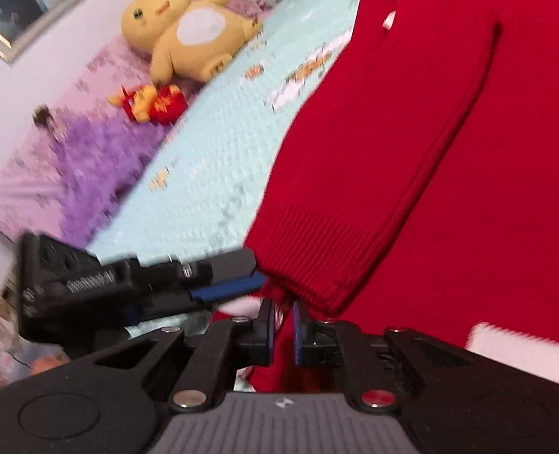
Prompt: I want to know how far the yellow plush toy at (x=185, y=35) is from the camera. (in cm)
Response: 115.0

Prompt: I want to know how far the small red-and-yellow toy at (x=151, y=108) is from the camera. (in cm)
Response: 114.0

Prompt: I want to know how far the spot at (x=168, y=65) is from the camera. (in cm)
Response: 119.4

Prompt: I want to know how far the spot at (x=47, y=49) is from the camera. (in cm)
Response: 110.0

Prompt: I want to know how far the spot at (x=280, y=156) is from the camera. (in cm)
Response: 28.4

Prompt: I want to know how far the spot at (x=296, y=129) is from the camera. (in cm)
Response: 29.1

